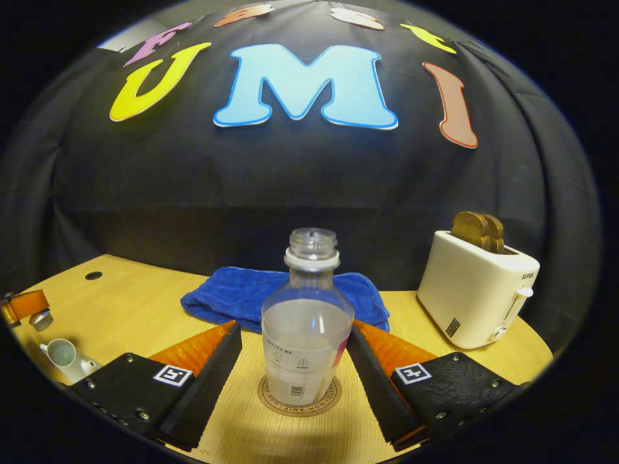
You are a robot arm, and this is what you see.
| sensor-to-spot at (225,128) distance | 31 centimeters |
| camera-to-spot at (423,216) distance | 36 centimeters |
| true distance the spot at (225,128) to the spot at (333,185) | 23 centimeters |
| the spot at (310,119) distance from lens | 31 centimeters |
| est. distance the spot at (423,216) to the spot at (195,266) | 50 centimeters |
